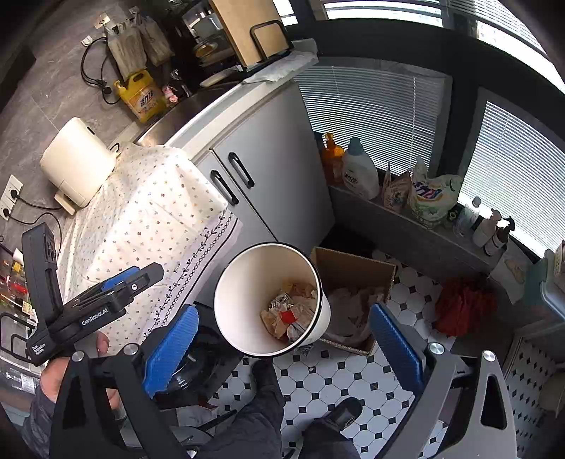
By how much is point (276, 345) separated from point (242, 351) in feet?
0.587

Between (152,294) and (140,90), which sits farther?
(140,90)

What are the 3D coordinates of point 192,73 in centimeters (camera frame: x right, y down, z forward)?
(-33.2, -62.3, 56.8)

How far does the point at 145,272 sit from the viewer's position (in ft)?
0.560

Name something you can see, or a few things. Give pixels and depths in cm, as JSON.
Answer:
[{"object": "red cloth", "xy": [463, 303], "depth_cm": 62.3}, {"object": "cardboard box", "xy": [349, 268], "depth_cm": 72.3}]

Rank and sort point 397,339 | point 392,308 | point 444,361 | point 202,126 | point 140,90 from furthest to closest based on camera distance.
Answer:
point 392,308 → point 140,90 → point 202,126 → point 397,339 → point 444,361

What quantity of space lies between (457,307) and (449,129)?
66.9cm

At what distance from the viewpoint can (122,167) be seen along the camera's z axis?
458 millimetres

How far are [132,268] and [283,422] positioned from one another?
1046mm

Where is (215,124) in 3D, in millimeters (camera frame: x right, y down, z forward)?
(-139, -245, 391)

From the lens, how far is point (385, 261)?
103.4 cm

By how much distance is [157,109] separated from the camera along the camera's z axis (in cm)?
63.0

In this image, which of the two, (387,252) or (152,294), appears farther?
(387,252)

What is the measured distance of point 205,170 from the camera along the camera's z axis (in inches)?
17.47

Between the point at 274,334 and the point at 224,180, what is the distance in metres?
0.433

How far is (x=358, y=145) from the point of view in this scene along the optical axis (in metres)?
0.651

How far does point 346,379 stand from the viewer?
2.734ft

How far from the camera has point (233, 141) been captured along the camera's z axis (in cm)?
46.0
